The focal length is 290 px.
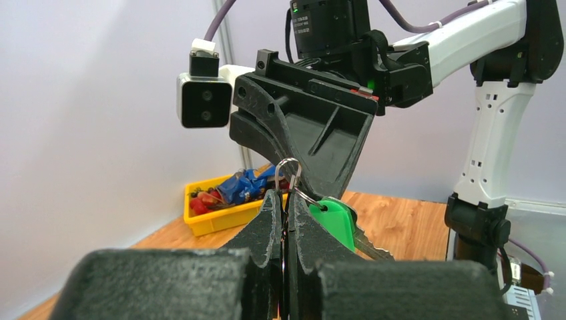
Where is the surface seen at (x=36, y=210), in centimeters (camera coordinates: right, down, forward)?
(-52.9, 10.0, 59.9)

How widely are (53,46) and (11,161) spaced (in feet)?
0.83

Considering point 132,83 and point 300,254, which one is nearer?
point 300,254

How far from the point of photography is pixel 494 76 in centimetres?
42.1

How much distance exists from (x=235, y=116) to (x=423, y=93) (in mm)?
198

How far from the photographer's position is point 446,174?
31.79 inches

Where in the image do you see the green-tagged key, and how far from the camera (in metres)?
[334,223], 0.134 metres

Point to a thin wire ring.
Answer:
(288, 173)

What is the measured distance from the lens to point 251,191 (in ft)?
2.55

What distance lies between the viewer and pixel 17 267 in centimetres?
57.9

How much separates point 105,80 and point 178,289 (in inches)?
32.33

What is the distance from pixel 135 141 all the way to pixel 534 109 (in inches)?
38.57

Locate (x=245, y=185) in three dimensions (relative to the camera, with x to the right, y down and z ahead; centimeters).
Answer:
(-11.5, 6.1, 77.8)

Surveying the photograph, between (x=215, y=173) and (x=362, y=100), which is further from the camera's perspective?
(x=215, y=173)

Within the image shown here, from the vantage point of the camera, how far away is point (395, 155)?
0.85 m

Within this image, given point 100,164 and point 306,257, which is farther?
point 100,164

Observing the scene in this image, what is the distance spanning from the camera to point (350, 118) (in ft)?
0.62

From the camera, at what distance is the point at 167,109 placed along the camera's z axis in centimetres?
84.6

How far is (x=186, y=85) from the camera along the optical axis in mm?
225
